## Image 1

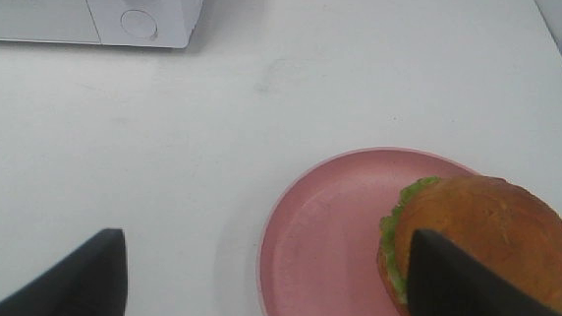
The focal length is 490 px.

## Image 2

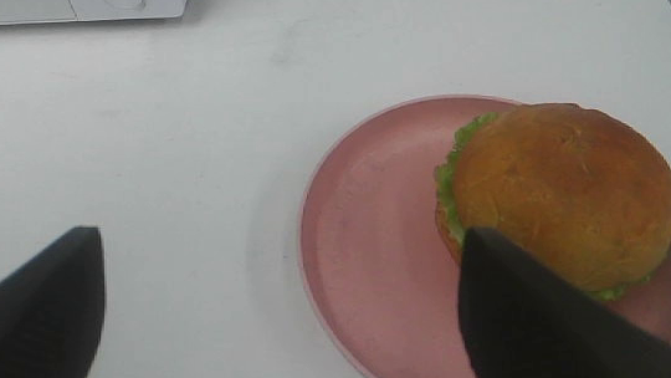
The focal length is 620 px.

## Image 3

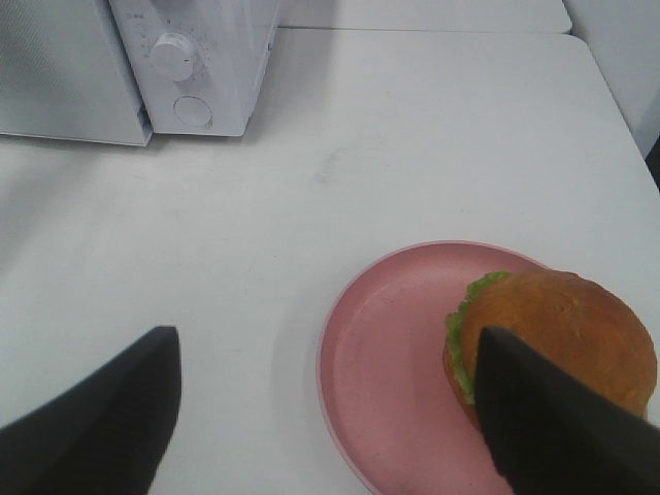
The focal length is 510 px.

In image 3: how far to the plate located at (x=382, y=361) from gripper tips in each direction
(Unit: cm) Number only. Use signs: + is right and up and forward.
[+4, -15, +21]
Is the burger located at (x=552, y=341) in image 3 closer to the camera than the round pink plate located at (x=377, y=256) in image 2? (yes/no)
Yes
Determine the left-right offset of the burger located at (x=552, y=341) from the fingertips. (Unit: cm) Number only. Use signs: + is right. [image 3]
+12
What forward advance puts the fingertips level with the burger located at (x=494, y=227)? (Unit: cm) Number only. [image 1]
14
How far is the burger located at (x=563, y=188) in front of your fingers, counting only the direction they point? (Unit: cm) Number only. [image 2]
15
